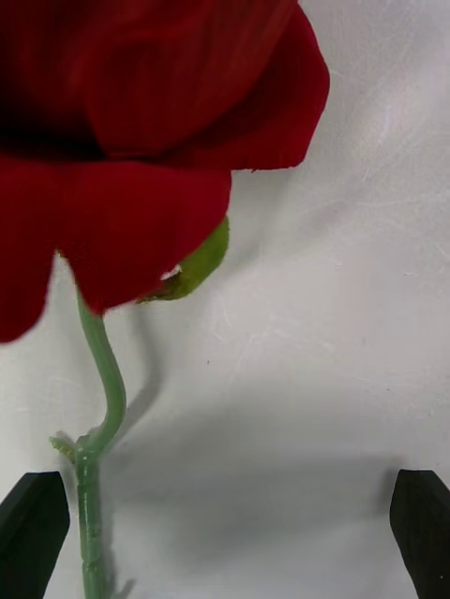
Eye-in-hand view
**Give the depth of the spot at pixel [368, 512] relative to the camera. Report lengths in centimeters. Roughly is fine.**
approximately 10 centimeters

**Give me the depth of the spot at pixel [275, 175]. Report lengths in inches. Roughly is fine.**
approximately 3 inches

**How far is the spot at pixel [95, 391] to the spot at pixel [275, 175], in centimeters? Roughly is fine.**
approximately 7 centimeters

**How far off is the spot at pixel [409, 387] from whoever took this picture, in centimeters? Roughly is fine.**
approximately 9 centimeters

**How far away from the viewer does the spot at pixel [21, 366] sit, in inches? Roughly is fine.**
approximately 4 inches

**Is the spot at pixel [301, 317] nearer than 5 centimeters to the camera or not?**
no

